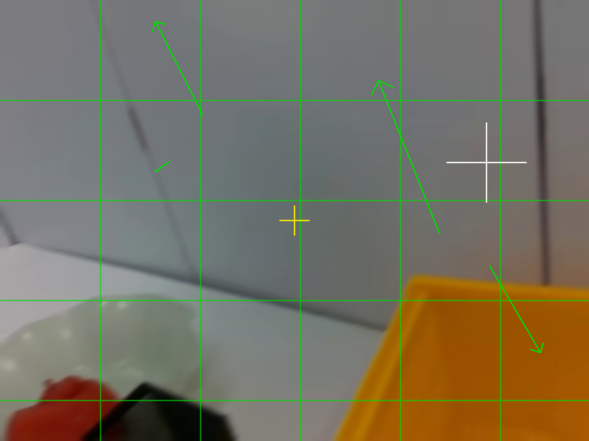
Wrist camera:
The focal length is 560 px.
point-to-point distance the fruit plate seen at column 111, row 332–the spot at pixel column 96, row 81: 10.3 inches
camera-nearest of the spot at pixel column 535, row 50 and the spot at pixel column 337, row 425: the spot at pixel column 535, row 50
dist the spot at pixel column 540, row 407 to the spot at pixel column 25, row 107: 25.6 inches
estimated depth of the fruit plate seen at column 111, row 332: 21.6 inches
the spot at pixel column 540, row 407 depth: 14.8 inches
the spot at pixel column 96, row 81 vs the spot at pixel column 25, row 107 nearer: the spot at pixel column 96, row 81
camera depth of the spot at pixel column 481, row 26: 13.7 inches
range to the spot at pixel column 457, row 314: 14.7 inches
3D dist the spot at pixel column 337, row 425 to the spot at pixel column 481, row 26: 11.8 inches
